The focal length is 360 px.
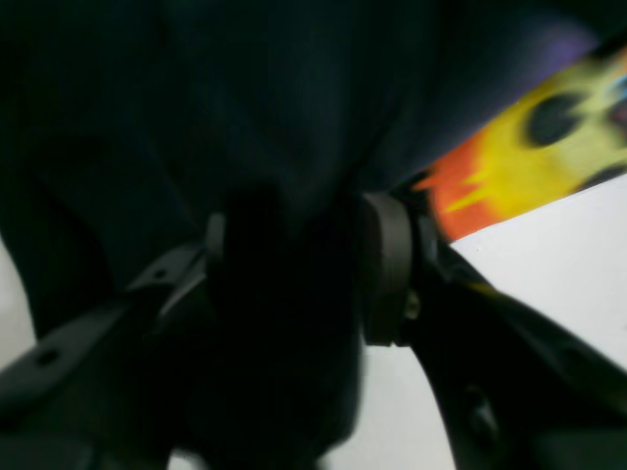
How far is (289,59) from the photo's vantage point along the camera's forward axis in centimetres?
12.4

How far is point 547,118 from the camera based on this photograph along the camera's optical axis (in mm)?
124

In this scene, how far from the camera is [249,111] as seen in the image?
0.425ft

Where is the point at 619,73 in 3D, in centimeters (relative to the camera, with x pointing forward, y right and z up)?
(11.9, 10.4, 5.5)

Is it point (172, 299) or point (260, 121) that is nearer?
point (172, 299)

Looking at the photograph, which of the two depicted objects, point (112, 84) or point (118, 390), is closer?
point (118, 390)

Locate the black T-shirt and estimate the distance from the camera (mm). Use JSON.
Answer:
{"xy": [185, 130], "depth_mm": 136}

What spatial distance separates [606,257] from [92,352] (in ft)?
0.623

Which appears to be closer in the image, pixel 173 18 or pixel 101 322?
pixel 101 322

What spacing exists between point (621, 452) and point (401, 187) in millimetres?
96

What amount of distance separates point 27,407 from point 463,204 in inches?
5.33

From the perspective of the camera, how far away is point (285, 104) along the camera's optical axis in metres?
0.127

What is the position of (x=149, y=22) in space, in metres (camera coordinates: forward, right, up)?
(0.129, -0.059, 0.077)

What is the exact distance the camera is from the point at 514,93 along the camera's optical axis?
126mm

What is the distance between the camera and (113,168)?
0.145 m

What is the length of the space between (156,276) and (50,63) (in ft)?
0.360

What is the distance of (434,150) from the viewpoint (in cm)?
12.5

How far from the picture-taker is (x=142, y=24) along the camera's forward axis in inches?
5.10
